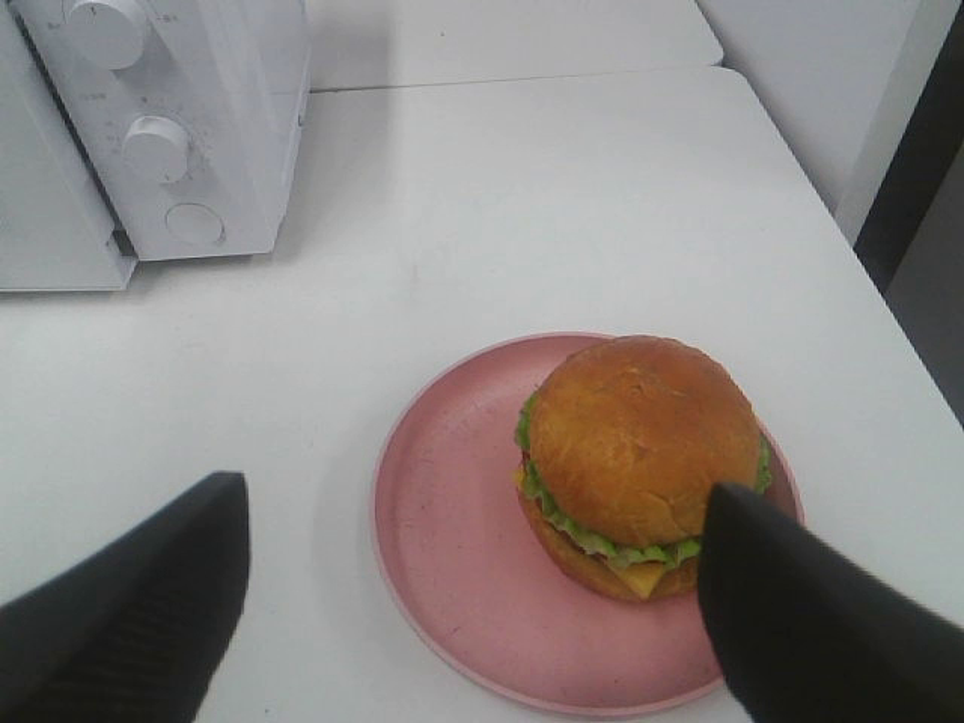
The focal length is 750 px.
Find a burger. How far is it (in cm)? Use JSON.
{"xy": [627, 436], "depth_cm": 31.3}
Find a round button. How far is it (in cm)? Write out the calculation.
Location: (109, 30)
Endpoints: (67, 34), (148, 34)
Span in the image = 148 - 67 = 81 px
Real span ≈ 4.0 cm
Distance from the camera = focal length × real span / span in the image = 750 × 4.0 / 81 = 37.0 cm
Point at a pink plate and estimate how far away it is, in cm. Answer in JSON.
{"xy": [470, 576], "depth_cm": 37.2}
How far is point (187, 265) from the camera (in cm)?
54.2
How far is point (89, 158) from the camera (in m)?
0.459
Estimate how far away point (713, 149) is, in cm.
61.6
